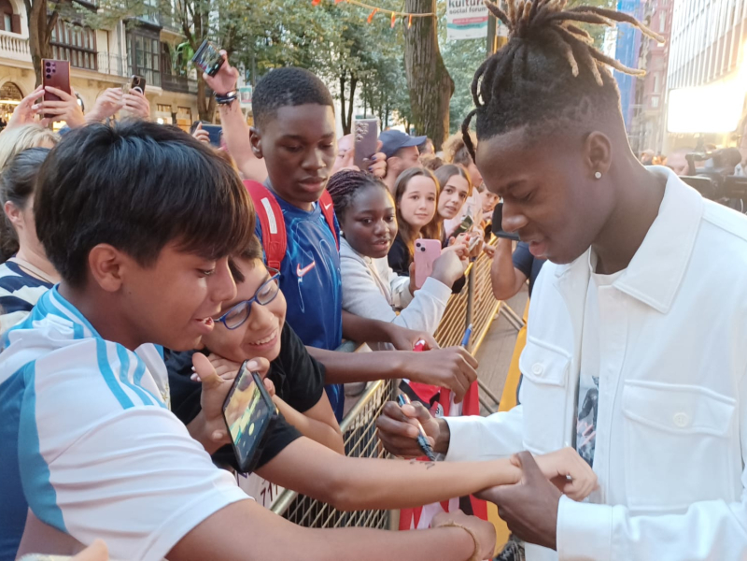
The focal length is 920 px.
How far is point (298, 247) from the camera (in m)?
1.70
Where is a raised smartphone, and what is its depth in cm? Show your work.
Location: (248, 417)
Edges: (246, 362), (247, 472)
Apparent span = sqrt((247 - 246)**2 + (472 - 362)**2) = 110 px
Physical span ~ 14.5 cm
Distance = focal length * physical span / apparent span = 920 * 14.5 / 110 = 121.3 cm
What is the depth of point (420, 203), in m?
2.53
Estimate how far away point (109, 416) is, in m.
1.02
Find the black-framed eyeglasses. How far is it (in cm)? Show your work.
Location: (258, 297)
Edges: (225, 325), (279, 278)
Apparent span = sqrt((279 - 225)**2 + (325 - 278)**2) = 72 px
Physical span ~ 10.8 cm
Distance = focal length * physical span / apparent span = 920 * 10.8 / 72 = 138.0 cm
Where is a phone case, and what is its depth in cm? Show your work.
Location: (55, 79)
Edges: (51, 117), (56, 61)
Apparent span = sqrt((56 - 51)**2 + (117 - 61)**2) = 56 px
Physical span ~ 14.5 cm
Distance = focal length * physical span / apparent span = 920 * 14.5 / 56 = 238.2 cm
